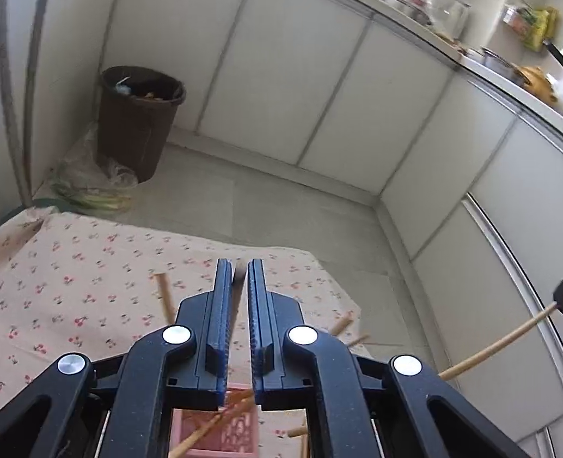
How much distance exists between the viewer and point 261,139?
120.2 centimetres

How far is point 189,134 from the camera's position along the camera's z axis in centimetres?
115.5

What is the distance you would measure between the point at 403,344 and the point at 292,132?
828 millimetres

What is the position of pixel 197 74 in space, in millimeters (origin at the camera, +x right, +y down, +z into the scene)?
(-272, -506, 1002)

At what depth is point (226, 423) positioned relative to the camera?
292 mm

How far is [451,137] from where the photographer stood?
105.9 centimetres

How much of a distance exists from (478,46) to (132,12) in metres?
1.522

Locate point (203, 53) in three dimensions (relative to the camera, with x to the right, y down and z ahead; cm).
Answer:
(-24.1, -56.1, 95.2)

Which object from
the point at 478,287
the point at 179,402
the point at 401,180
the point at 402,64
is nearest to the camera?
the point at 179,402

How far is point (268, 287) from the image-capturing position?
1.780ft

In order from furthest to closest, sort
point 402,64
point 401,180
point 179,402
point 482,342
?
point 401,180
point 402,64
point 482,342
point 179,402

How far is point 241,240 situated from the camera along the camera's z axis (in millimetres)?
1009

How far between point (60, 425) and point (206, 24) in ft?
3.585

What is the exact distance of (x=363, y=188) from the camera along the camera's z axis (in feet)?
4.609

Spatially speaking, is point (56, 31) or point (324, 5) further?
point (324, 5)

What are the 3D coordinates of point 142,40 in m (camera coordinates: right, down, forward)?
(-0.438, -0.601, 0.890)

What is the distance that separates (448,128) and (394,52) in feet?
1.100

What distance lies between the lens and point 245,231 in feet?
3.426

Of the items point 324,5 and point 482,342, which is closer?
point 482,342

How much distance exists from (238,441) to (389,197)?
1.233 meters

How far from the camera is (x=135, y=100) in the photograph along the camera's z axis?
0.751 metres

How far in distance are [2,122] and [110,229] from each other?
34.0 centimetres

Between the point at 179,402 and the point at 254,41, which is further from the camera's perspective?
the point at 254,41
